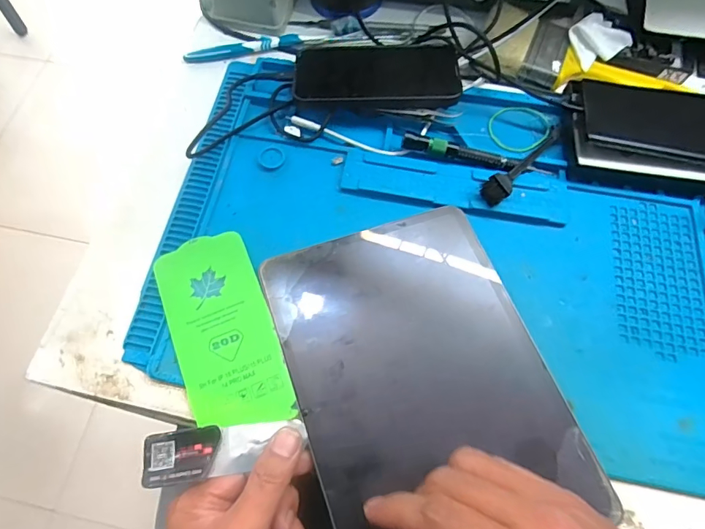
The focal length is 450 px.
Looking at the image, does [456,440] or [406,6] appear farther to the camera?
[406,6]

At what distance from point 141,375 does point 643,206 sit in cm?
43.2

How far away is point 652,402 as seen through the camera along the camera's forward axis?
0.34 meters

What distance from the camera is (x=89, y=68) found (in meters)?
1.41

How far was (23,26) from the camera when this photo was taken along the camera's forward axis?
57.77 inches

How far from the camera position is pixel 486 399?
1.052 feet

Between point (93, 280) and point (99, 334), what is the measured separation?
0.157 feet

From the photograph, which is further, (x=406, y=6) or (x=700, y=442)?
(x=406, y=6)

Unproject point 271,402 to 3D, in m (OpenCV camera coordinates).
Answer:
(-0.058, 0.097, 0.314)

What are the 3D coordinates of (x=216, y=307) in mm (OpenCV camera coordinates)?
(-105, 34, 340)

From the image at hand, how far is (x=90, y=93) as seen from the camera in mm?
1322

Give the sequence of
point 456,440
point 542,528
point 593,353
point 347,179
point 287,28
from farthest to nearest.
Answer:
point 287,28, point 347,179, point 593,353, point 456,440, point 542,528

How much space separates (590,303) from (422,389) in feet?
0.50

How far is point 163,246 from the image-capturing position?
1.191 feet

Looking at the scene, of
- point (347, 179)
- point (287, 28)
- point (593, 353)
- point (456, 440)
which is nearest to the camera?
point (456, 440)

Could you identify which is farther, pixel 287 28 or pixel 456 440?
pixel 287 28

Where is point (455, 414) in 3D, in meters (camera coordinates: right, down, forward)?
(0.069, 0.102, 0.314)

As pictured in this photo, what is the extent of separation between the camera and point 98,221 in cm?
114.8

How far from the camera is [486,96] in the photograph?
1.460 feet

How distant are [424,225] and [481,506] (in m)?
0.22

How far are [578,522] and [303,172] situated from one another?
0.31 m

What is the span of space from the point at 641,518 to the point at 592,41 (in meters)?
0.42

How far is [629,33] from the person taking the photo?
1.580 feet
